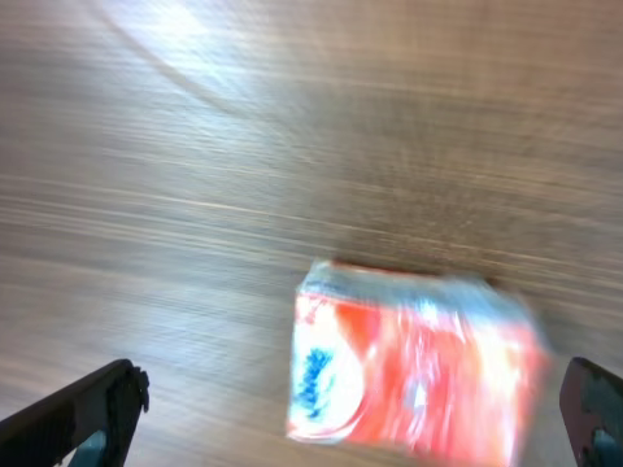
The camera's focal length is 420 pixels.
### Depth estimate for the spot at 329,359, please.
12.9 cm

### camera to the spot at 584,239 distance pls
12.8 cm

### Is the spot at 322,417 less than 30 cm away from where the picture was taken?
yep

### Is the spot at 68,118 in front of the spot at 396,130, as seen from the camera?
nope

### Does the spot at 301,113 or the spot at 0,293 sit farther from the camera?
the spot at 0,293

